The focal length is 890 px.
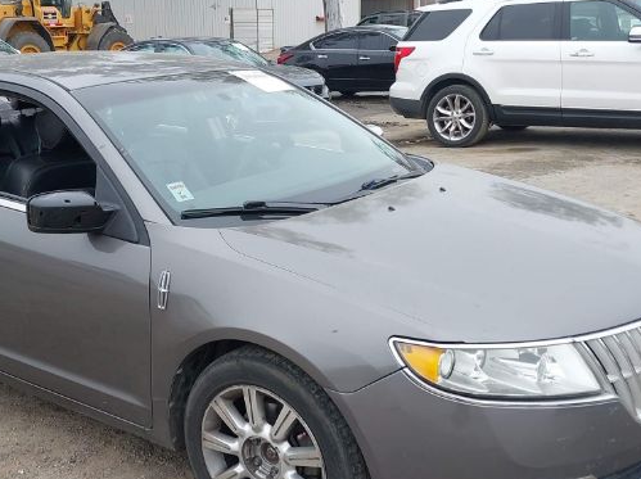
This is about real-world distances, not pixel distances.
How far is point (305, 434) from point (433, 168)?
68.4 inches

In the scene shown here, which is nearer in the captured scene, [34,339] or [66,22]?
[34,339]

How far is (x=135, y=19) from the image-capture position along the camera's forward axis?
35218 millimetres

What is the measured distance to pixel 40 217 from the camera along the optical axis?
314cm

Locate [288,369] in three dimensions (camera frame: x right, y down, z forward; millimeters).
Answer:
(-103, 414, 2834)

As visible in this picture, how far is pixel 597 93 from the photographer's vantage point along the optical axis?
10.7m

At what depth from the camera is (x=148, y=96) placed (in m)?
3.78

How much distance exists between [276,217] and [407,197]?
61 centimetres

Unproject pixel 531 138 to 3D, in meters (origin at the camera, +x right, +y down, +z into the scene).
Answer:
(2.93, -1.41, 12.68)

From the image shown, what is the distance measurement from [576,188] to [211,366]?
6.80m

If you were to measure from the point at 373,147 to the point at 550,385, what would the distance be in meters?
1.90

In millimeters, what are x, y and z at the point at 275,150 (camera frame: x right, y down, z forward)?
(-193, -378, 3823)

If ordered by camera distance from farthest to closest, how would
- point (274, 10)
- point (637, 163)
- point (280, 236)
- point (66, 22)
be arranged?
1. point (274, 10)
2. point (66, 22)
3. point (637, 163)
4. point (280, 236)

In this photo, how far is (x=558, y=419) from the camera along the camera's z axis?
2587 mm

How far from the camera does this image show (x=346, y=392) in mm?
2687

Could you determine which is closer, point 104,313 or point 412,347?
point 412,347

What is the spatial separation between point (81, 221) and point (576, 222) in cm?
187

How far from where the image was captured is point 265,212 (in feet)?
11.0

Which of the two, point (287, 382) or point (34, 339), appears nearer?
point (287, 382)

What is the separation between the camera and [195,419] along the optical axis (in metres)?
3.12

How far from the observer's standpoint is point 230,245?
3083mm

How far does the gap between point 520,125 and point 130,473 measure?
29.4 ft

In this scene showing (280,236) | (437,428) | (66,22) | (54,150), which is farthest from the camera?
(66,22)
